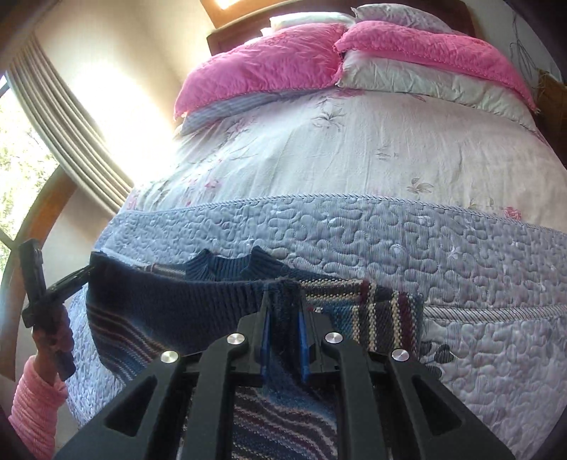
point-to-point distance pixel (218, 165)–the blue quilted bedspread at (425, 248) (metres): 0.46
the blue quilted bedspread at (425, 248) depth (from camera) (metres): 0.23
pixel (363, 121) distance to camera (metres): 0.41
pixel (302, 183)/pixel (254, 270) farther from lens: pixel (302, 183)
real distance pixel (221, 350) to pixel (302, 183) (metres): 0.34
